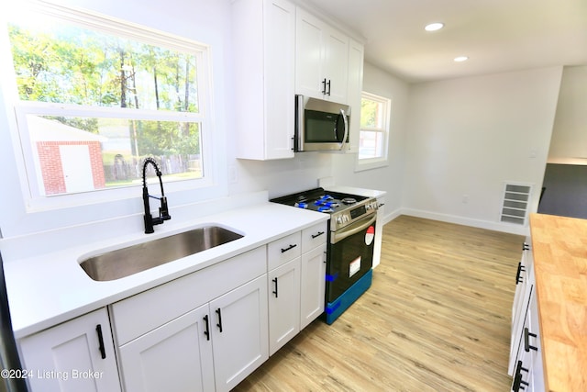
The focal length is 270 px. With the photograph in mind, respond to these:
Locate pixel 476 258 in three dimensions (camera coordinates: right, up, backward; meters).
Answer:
(2.29, -0.78, -3.35)

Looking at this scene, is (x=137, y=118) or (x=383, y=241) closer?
(x=137, y=118)

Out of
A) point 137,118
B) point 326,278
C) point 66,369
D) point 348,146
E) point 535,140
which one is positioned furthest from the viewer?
point 535,140

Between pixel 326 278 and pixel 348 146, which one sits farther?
pixel 348 146

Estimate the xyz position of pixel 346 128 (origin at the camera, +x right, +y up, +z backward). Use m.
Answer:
(0.48, 0.61, -2.45)

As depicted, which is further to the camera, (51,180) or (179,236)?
(179,236)

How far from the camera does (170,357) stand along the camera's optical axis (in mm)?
1164

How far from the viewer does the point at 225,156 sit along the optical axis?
198 cm

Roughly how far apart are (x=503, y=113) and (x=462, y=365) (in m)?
3.85

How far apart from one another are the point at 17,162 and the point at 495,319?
3.34m

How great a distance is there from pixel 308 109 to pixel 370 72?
2.01m

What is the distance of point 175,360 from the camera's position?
119cm

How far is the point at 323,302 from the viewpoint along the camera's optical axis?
2.11 m

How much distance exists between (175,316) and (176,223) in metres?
0.71

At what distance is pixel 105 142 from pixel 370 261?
2296 mm

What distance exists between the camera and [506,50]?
293cm

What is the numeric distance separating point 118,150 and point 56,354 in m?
1.07

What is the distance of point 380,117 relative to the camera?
13.9ft

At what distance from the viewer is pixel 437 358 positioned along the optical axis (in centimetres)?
183

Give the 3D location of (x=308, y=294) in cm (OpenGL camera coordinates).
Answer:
(11, -71, -193)

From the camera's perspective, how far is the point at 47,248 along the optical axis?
128cm

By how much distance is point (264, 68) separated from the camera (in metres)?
1.76

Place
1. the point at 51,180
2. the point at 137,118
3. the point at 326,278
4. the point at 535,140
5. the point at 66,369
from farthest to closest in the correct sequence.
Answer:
the point at 535,140 > the point at 326,278 > the point at 137,118 > the point at 51,180 > the point at 66,369
